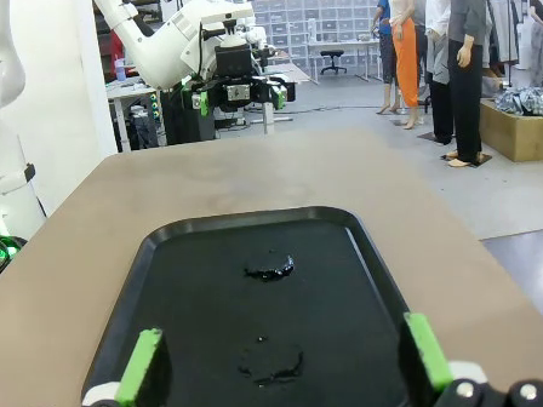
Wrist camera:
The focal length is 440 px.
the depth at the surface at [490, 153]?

About 3.48 metres

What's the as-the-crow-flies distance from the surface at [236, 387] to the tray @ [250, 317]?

About 0.08 metres

